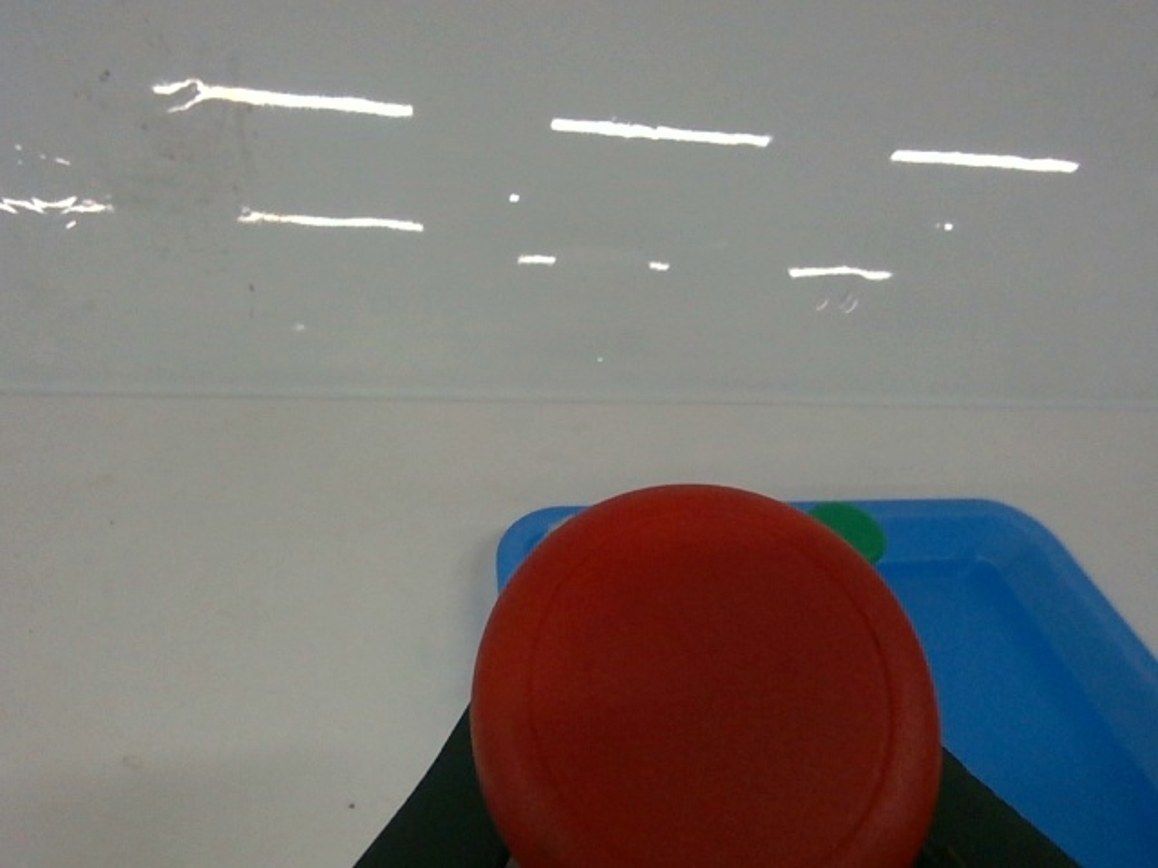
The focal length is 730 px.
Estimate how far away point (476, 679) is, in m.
0.065
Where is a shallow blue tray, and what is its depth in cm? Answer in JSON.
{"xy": [1046, 682], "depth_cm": 38.4}
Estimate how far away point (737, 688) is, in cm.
6.3
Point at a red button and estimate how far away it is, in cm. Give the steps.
Pixel: (706, 686)
Edge pixels: (474, 677), (929, 677)
Apparent span = 929 - 474 = 455 px
True span ~ 4.1 cm
Distance = focal length * true span / apparent span = 730 * 4.1 / 455 = 6.6 cm
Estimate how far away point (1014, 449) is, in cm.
55.1
